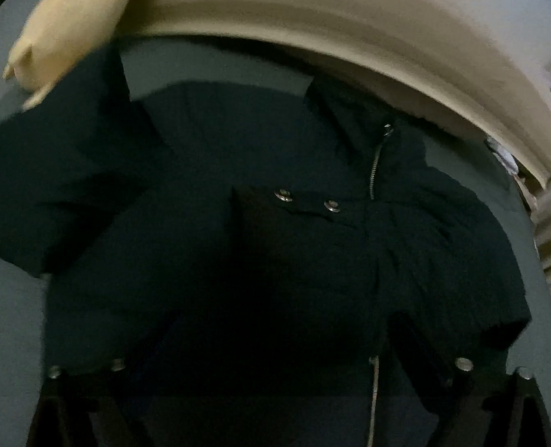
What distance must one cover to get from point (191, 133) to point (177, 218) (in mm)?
76

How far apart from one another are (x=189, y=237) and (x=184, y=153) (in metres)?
0.069

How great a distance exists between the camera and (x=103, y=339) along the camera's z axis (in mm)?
103

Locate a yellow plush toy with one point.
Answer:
(68, 16)

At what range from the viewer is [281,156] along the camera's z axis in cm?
20.2

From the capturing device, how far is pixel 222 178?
0.175 meters

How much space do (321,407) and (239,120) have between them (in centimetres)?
22.3

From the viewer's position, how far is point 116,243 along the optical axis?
13.0 cm

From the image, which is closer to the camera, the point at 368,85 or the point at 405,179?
the point at 405,179

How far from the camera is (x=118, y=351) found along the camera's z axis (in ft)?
0.339

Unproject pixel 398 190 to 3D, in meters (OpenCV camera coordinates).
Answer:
(0.125, -0.035, 0.234)

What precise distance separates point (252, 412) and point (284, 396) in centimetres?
2.1

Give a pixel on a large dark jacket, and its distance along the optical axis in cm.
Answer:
(247,248), 15.5 cm

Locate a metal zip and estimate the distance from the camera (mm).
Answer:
(375,167), 233 mm

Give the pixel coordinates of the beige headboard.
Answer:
(329, 36)

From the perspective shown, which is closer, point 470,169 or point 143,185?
point 143,185

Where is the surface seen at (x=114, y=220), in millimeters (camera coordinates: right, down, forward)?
(-102, -3, 136)

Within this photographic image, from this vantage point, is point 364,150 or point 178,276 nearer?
point 178,276

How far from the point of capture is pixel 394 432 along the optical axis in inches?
4.47

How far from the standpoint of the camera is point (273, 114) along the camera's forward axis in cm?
22.1

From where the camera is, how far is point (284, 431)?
0.104 m
